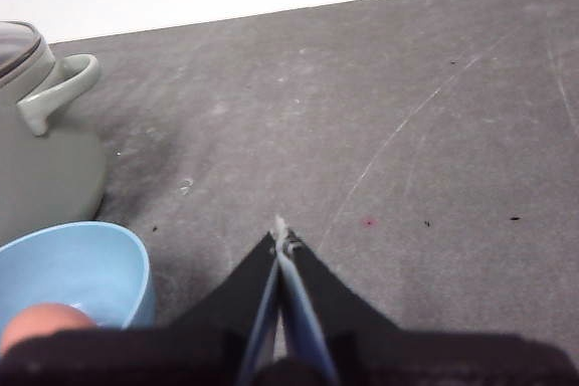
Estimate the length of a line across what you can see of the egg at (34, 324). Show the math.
Real size ≈ 4.2 cm
Opposite edges: (2, 334), (79, 311)
Size in pixels = sqrt((79 - 2)^2 + (334 - 311)^2) = 80 px
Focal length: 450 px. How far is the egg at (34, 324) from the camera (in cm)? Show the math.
Distance from the camera = focal length * real size / size in pixels = 450 * 4.2 / 80 = 23.6 cm
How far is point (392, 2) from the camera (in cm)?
69.7
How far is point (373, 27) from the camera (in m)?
0.62
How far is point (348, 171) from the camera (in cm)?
36.1
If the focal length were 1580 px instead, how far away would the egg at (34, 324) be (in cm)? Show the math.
Distance from the camera = focal length * real size / size in pixels = 1580 * 4.2 / 80 = 83.0 cm
